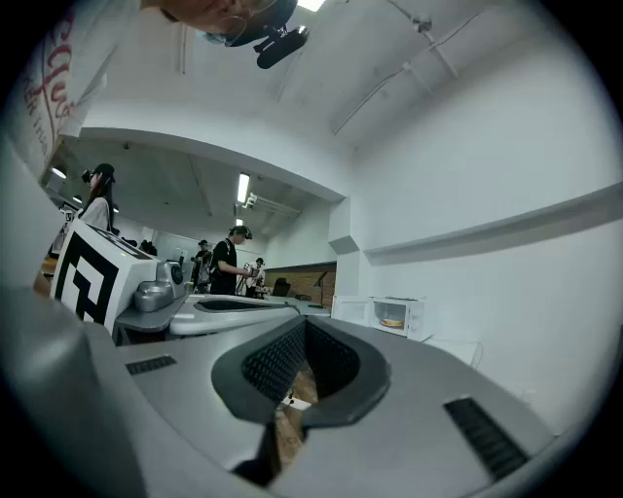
Input: The white microwave @ (382, 313) is how far from the camera, in metres? Format: JSON
Output: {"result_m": 1.16}
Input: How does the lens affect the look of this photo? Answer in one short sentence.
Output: It is a wide fisheye view with curved lines and dark, rounded corners.
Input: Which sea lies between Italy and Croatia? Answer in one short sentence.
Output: The Adriatic Sea lies between Italy and Croatia.
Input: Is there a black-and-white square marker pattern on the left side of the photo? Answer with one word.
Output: Yes
Input: Is distance camera to the spot at (432, 320) smaller than 2 m? Format: JSON
Output: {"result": true}
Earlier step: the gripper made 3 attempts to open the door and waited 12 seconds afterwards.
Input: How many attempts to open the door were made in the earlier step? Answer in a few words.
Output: 3 attempts
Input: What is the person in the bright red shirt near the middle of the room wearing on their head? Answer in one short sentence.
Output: The person standing there is wearing a black shirt, not a red one, and has a dark cap on.
